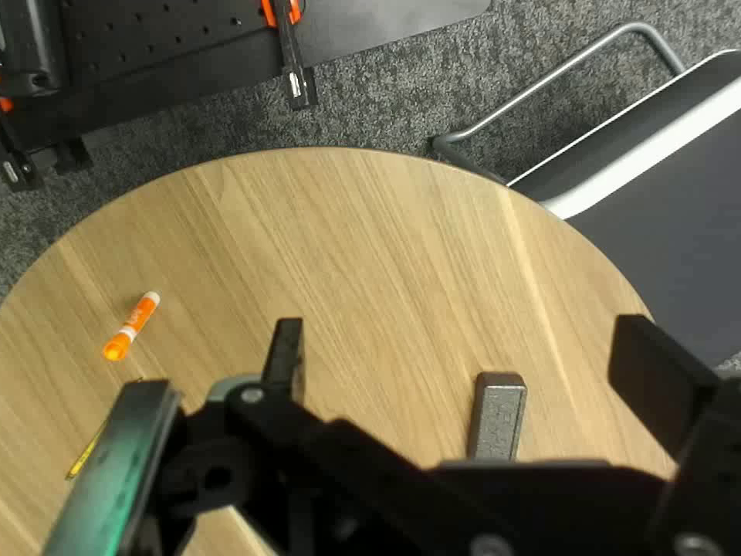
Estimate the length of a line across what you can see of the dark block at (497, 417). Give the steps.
Actual size ~ 5.9 cm
Endpoints: (471, 414), (522, 420)
Size in pixels = sqrt((522 - 471)**2 + (420 - 414)**2) = 51 px
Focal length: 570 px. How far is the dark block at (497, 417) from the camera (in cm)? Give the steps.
Depth = focal length * actual size / size in pixels = 570 * 5.9 / 51 = 65.9 cm
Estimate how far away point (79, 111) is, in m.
0.561
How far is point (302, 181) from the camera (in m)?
0.583
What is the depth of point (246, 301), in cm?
62.5
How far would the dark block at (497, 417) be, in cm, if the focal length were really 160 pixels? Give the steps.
Depth = focal length * actual size / size in pixels = 160 * 5.9 / 51 = 18.5 cm
